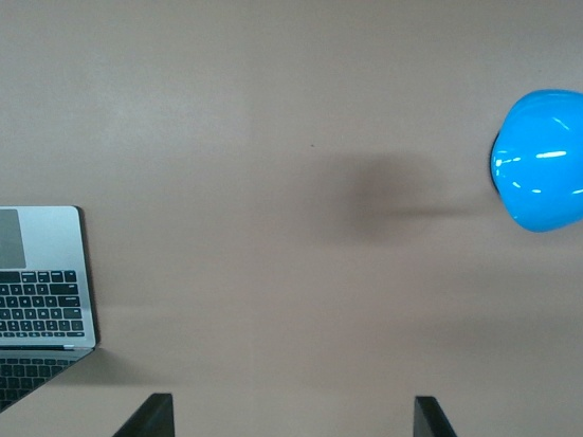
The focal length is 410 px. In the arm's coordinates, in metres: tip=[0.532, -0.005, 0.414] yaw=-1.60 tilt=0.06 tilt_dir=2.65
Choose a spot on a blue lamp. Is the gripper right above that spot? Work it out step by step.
Blue lamp: at (559, 158)
Going straight down, the gripper lands at: (322, 246)
Error right in the image ≈ 0.185 m
Error up in the image ≈ 0.104 m
Image right, in the arm's axes = (cos(yaw), sin(yaw)) = (cos(-1.60), sin(-1.60)) = (-0.029, -1.000)
Image up, in the arm's axes = (-sin(yaw), cos(yaw)) = (1.000, -0.029)
Move = error right × image right + error up × image up = 0.185 × (-0.029, -1.000) + 0.104 × (1.000, -0.029) = (0.099, -0.188) m
Goal = tip + move = (0.532, -0.005) + (0.099, -0.188) = (0.631, -0.193) m
Length of the move = √(0.099² + (-0.188)²) = 0.212 m
Lined up (within 0.02 m)? 0.212 ≥ 0.02, so no
